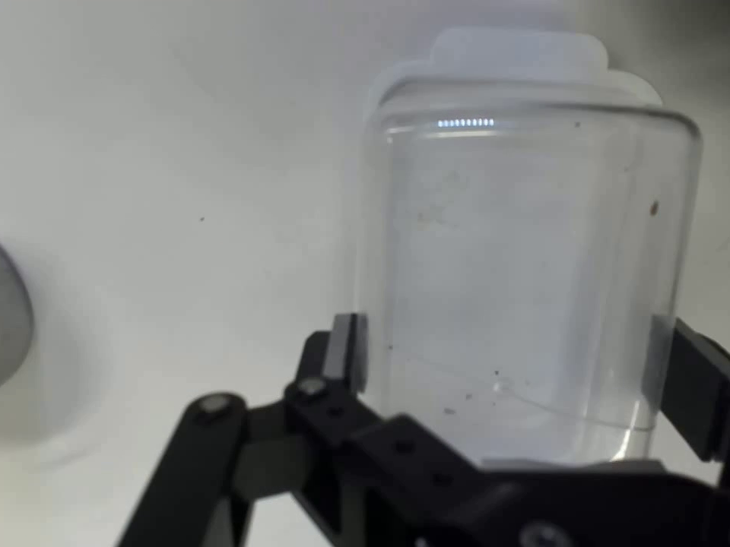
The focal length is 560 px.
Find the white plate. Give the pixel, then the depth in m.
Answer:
[518,49], 0.190 m

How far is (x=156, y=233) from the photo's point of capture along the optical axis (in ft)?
0.78

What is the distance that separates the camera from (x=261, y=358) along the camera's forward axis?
0.25 metres

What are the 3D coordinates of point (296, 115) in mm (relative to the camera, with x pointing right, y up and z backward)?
(-26, 61, -216)

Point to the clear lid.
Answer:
(515,258)

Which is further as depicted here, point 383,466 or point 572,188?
point 572,188

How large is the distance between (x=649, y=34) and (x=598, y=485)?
0.543 ft

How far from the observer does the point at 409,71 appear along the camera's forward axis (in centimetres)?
20.3

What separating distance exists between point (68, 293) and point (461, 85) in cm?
19.0

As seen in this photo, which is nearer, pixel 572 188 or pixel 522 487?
pixel 522 487

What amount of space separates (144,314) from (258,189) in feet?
0.26

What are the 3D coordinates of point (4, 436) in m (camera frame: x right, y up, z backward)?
(-0.174, -0.079, -0.281)

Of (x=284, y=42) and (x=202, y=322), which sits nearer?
(x=284, y=42)

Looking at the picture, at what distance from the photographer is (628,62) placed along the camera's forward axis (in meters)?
0.19

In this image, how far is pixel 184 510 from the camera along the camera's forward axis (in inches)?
3.39

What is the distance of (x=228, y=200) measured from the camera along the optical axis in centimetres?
23.0

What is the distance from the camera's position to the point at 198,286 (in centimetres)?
24.3

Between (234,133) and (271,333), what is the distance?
0.09 m

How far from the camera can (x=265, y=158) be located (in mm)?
222
